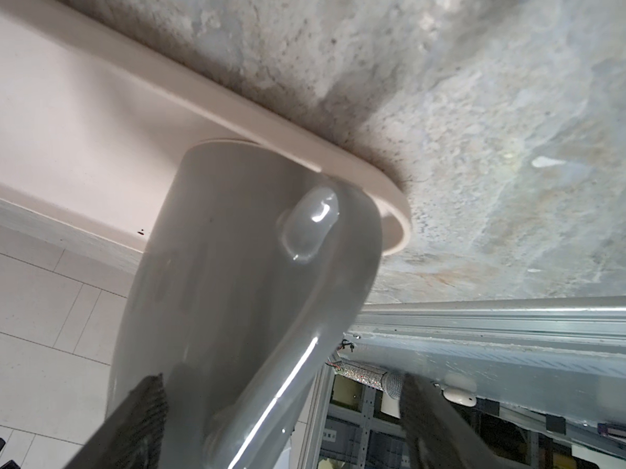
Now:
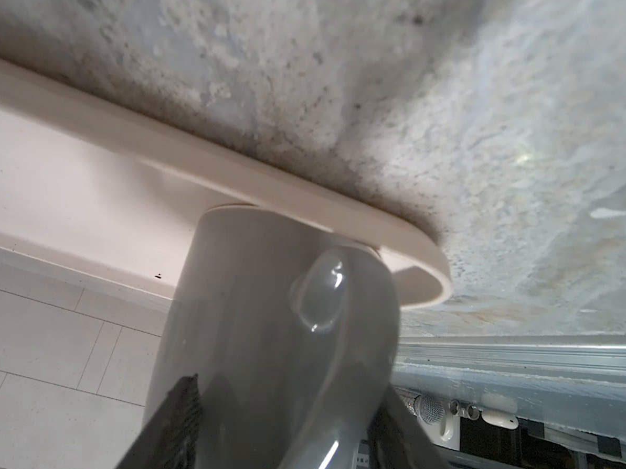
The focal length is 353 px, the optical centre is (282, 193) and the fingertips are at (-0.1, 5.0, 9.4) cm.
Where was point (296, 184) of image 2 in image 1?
[278, 120]
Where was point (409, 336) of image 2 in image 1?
[378, 302]
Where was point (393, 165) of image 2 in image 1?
[364, 107]
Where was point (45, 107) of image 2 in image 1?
[46, 19]
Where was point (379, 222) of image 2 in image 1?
[353, 164]
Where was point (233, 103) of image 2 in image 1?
[222, 34]
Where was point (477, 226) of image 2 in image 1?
[437, 174]
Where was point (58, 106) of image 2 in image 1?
[58, 20]
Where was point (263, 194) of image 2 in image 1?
[249, 124]
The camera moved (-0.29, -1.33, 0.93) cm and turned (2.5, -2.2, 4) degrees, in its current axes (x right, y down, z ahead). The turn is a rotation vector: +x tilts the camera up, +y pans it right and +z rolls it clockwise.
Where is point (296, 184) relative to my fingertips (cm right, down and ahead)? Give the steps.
Match in image 1: (278, 120)
Lens distortion: small, but non-square pixels can throw off triangulation
Estimated depth ≈ 9.3 cm
Right of the camera = (x - centre x) * depth / focal length = (296 - 282) * 9.3 / 353 = 0.4 cm
Down from the camera = (y - centre y) * depth / focal length = (184 - 193) * 9.3 / 353 = -0.2 cm
Offset = (right, down, depth) - fingertips = (0.4, -0.2, 9.3) - (-0.1, 5.0, 9.4) = (0.5, -5.2, -0.1) cm
Is that point where the fingertips would close? no
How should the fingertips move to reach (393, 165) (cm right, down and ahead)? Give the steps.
Match in image 1: (364, 107)
Lens distortion: small
With the camera's turn undone = (364, 107) rotated by (-2.5, 2.2, -4) degrees = (372, 116)
Disparity in y = 116 - 165 = -49 px
Pixels from centre = 116 - 193 = -77 px
Depth = (focal length * move down - pixels from centre * move ahead) / disparity = (353 * (-1.33) - (-77) * 0.93) / (-49) = (-469.49 - (-71.61)) / (-49) = -397.88 / (-49) = 8.1 cm
Right of the camera = (x - centre x) * depth / focal length = (393 - 282) * 8.1 / 353 = 2.5 cm
Down from the camera = (y - centre y) * depth / focal length = (165 - 193) * 8.1 / 353 = -0.6 cm
Offset = (right, down, depth) - fingertips = (2.5, -0.6, 8.1) - (-0.1, 5.0, 9.4) = (2.6, -5.6, -1.3) cm
Is that point where the fingertips would close? no
